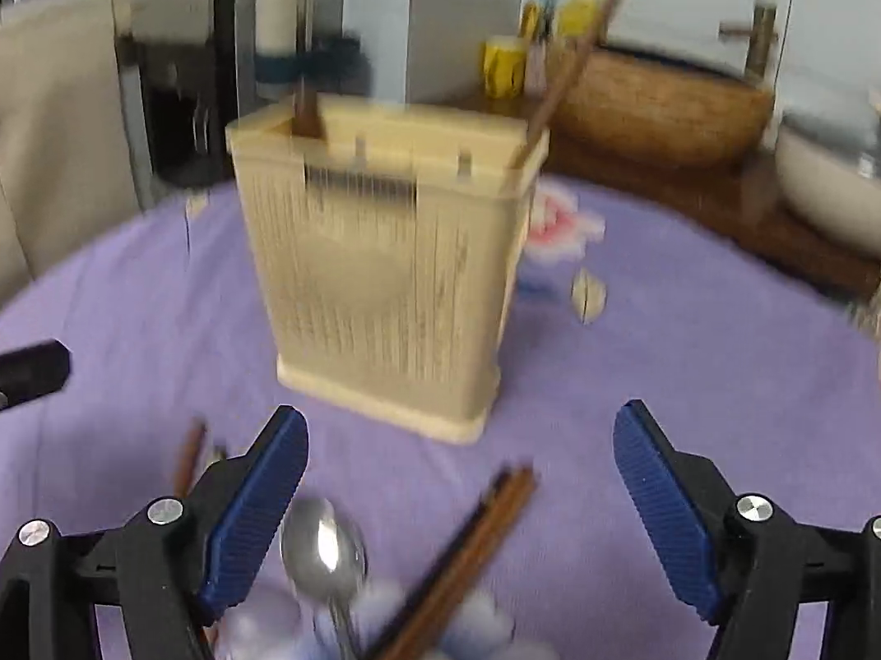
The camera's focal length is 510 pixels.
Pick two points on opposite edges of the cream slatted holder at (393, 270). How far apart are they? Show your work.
Physical span ≈ 17.4 cm
Edges: (353, 411), (392, 105)
Span in pixels = √((392 − 353)² + (411 − 105)²) = 308 px
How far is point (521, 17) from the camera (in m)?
1.014
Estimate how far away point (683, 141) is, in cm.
62.5
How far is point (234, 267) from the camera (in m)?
0.390
